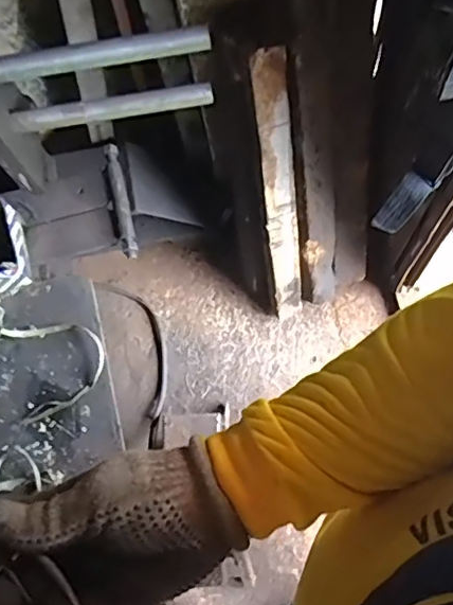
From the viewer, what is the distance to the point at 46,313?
0.973 m

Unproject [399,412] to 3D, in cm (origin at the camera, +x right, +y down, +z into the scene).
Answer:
(9.4, 6.0, 31.0)

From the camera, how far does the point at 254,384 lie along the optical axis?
1310mm

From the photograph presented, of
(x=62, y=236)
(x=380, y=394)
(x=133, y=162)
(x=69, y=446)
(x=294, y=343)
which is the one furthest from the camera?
(x=294, y=343)

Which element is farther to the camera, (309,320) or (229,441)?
(309,320)

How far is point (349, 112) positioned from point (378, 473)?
0.797 m

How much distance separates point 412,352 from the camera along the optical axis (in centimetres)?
31.3

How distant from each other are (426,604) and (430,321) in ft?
0.468

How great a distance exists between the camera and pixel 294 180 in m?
1.040

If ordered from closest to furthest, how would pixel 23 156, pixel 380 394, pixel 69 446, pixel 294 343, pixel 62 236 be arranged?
pixel 380 394, pixel 23 156, pixel 69 446, pixel 62 236, pixel 294 343

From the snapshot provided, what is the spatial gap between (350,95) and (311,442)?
794mm

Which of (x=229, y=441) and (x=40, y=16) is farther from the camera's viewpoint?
(x=40, y=16)

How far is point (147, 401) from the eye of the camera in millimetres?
1324

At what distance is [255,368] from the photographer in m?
1.322

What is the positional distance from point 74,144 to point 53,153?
0.148ft

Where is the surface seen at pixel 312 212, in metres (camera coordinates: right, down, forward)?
(0.164, -0.166, 1.118)

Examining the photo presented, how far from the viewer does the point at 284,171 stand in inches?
39.69

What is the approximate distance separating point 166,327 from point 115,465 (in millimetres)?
1033

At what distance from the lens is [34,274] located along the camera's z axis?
0.997m

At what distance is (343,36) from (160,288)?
0.684 metres

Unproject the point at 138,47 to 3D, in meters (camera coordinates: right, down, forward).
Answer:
(-0.097, -0.286, 0.710)

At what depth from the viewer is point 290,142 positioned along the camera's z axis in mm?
971

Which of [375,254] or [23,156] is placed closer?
[23,156]
